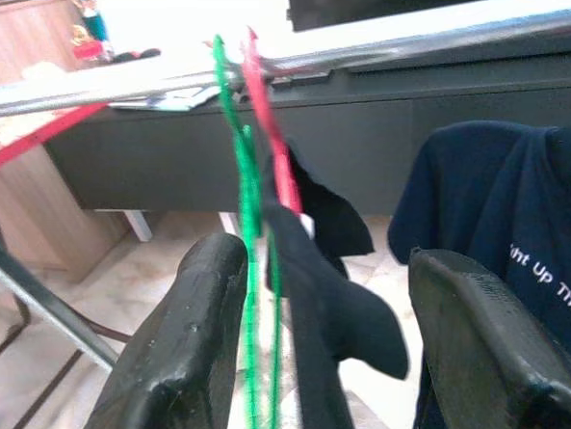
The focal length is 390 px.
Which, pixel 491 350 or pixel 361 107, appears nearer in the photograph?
pixel 491 350

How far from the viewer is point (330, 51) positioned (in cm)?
17.0

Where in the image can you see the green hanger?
[251, 291]

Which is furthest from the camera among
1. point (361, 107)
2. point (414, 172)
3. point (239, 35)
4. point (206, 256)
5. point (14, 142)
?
point (361, 107)

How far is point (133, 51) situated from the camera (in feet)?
4.657

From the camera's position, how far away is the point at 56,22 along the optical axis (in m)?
1.292

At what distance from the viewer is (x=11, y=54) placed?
1165 mm

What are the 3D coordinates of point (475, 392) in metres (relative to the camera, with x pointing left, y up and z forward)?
(-0.033, -0.031, 0.067)

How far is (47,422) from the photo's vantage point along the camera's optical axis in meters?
0.958

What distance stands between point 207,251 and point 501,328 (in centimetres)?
5.8

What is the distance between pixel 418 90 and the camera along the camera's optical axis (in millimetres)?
808

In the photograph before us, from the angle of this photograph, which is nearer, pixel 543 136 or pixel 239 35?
pixel 239 35

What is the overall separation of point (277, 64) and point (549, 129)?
24.7cm

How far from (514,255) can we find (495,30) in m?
0.256

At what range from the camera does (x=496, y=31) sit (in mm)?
152

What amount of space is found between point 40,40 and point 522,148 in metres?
1.433

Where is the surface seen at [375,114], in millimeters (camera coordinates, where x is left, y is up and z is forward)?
(-197, 220, 854)

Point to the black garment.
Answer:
(318, 314)

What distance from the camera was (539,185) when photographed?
0.312m
